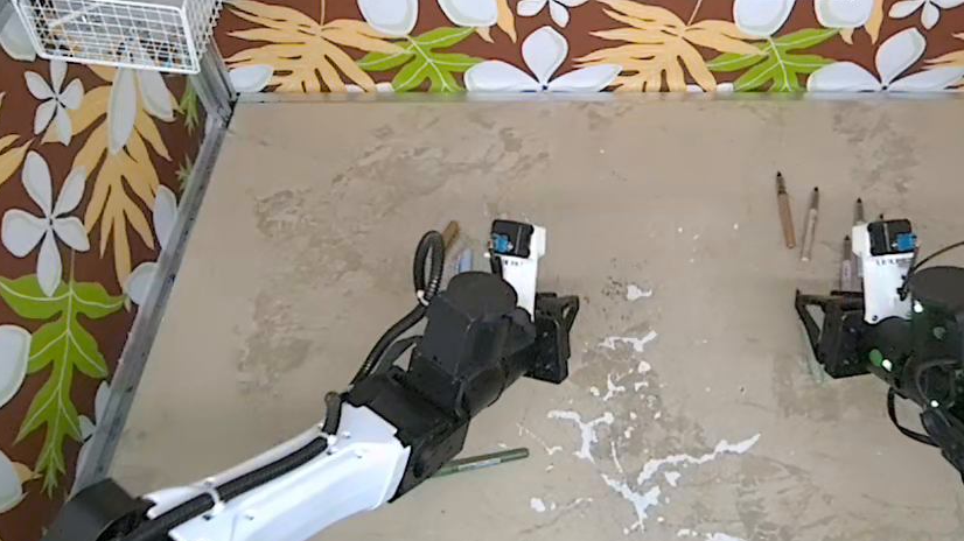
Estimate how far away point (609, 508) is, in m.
0.870
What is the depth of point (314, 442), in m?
0.550
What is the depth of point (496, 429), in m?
0.913
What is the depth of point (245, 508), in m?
0.489
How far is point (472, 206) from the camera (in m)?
1.115
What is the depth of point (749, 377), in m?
0.961
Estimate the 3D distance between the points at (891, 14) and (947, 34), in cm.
9.5
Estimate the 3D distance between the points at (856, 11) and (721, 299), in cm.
44.3
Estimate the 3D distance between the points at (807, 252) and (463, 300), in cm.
53.9
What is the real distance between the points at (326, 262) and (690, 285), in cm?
44.7
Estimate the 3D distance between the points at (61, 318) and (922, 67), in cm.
112.7
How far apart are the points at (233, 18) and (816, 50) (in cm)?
80.0
